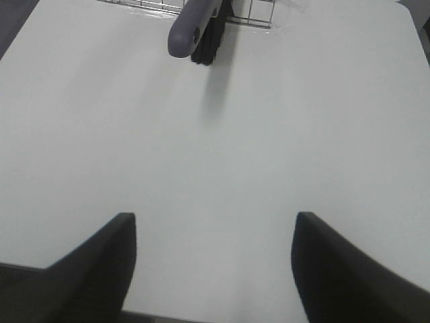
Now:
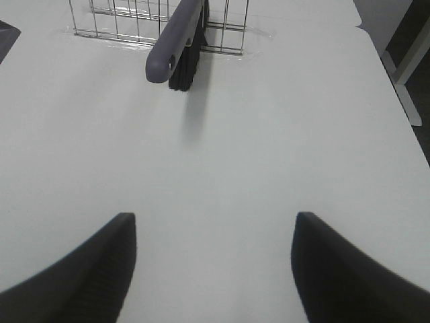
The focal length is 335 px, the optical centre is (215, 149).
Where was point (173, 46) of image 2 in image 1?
[197, 17]
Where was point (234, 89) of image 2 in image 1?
[259, 65]
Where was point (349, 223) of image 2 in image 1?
[372, 216]
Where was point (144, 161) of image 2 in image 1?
[162, 138]
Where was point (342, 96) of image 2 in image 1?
[376, 79]
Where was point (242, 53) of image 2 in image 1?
[270, 26]
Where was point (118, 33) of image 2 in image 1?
[141, 0]
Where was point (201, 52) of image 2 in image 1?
[226, 24]
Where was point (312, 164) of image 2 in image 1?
[337, 151]
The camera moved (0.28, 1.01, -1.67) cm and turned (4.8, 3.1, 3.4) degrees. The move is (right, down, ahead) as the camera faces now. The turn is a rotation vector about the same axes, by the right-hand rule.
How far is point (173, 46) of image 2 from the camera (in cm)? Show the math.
Same point in image 1: (197, 17)
Lens distortion: small
With the camera's turn undone = (197, 17) rotated by (-4.8, -3.1, -3.4) degrees = (173, 50)
Shift in y = 50 - 46 = 4 px, too small to triangulate
Estimated depth ≈ 37.4 cm
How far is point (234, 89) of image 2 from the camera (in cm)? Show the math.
Same point in image 1: (259, 65)
Lens distortion: small
With the camera's turn undone = (259, 65) rotated by (-4.8, -3.1, -3.4) degrees = (236, 93)
Shift in y = 93 - 89 = 4 px, too small to triangulate
Estimated depth ≈ 54.1 cm
